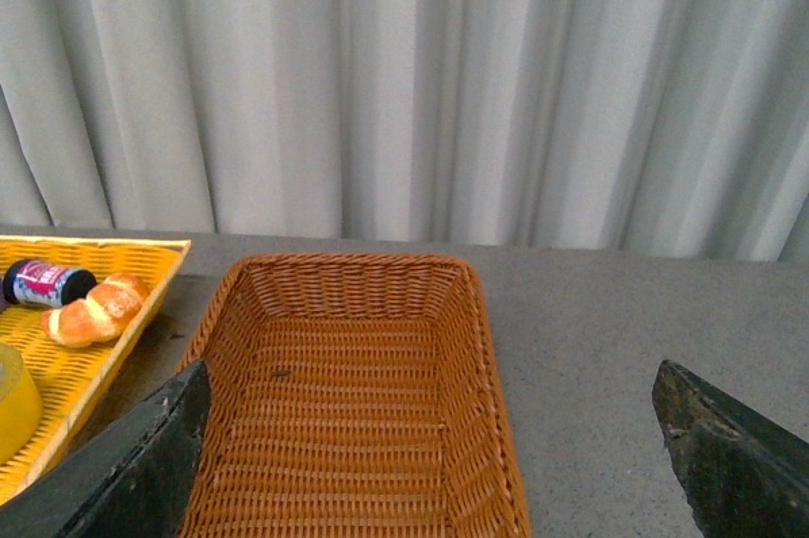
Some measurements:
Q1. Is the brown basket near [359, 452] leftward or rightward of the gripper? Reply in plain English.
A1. The brown basket near [359, 452] is positioned to the gripper's left.

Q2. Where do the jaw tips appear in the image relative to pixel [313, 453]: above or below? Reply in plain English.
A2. In the image, the jaw tips are above pixel [313, 453].

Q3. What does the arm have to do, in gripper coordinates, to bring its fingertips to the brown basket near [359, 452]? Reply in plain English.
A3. The hand-frame displacement from the fingertips to the brown basket near [359, 452] is 2.2 cm to the left, 26.2 cm down and 19.8 cm forward.

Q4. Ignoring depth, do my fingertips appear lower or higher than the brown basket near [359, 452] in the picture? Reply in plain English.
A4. In the picture, the fingertips appear higher than the brown basket near [359, 452].

